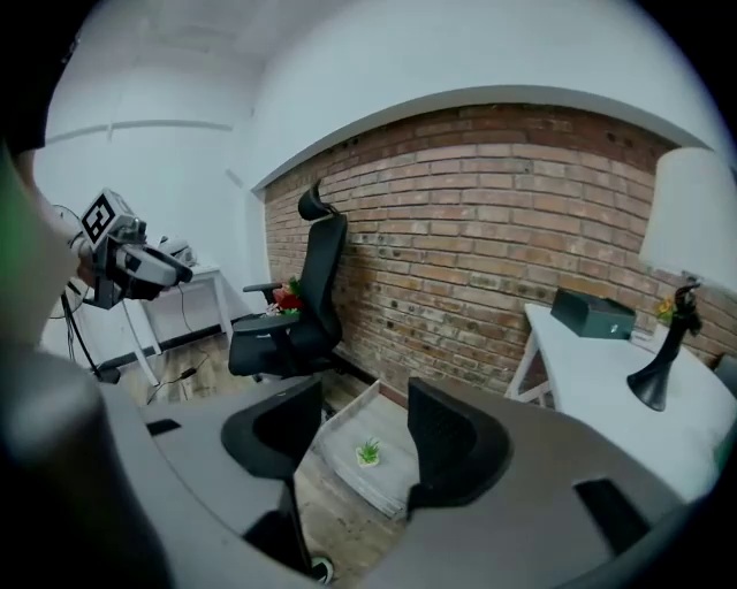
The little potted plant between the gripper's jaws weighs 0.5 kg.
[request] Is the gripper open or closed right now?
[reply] The gripper is open.
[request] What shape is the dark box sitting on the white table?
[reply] Rectangular
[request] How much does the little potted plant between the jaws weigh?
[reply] It weighs 0.5 kg.
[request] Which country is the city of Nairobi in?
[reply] Nairobi is in Kenya.
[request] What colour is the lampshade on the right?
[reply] White
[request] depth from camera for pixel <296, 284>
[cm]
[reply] 117.1 cm
